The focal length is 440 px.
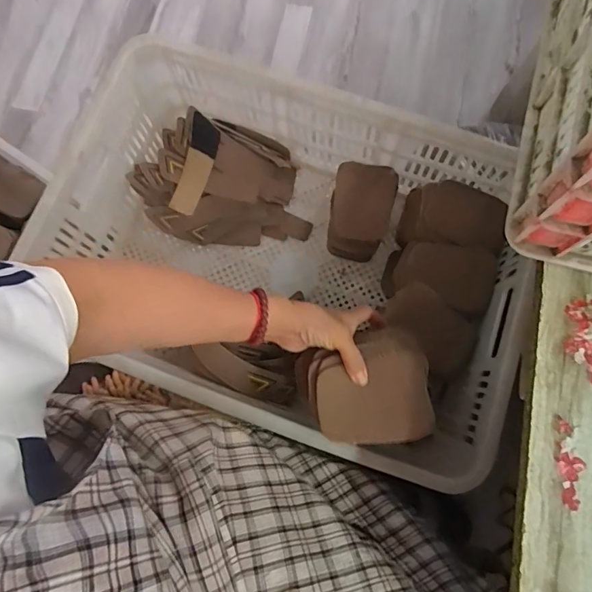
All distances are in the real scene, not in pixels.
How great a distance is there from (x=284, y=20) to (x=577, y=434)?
3.826 ft

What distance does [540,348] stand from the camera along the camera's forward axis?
35.4 cm

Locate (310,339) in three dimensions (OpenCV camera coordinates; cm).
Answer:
(1.6, 4.6, 46.3)

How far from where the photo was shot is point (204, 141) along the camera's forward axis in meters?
0.683

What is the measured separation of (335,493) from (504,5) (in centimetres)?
124.2

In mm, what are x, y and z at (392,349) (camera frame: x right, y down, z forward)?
(104, 58, 471)

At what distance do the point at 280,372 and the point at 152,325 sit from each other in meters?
0.262

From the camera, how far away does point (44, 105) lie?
116.2cm

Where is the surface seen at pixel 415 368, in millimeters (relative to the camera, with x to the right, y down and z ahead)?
(124, 75, 452)

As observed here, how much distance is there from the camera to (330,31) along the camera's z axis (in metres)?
1.130

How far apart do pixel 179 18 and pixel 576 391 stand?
1.322m

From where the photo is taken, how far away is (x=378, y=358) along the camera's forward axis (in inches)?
18.53

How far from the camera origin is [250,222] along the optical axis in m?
0.714

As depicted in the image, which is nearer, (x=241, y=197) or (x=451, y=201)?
(x=451, y=201)

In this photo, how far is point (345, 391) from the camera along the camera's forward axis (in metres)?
0.470

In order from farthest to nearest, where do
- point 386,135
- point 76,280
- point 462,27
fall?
point 462,27 → point 386,135 → point 76,280

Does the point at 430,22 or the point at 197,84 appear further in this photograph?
the point at 430,22

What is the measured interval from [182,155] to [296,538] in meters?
0.552

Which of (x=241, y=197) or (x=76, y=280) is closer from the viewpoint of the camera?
(x=76, y=280)

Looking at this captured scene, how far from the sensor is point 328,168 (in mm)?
760

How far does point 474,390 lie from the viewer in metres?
0.567

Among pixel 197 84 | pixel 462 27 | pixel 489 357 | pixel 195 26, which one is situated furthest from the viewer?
pixel 195 26

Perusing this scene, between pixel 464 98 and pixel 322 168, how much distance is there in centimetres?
52.0
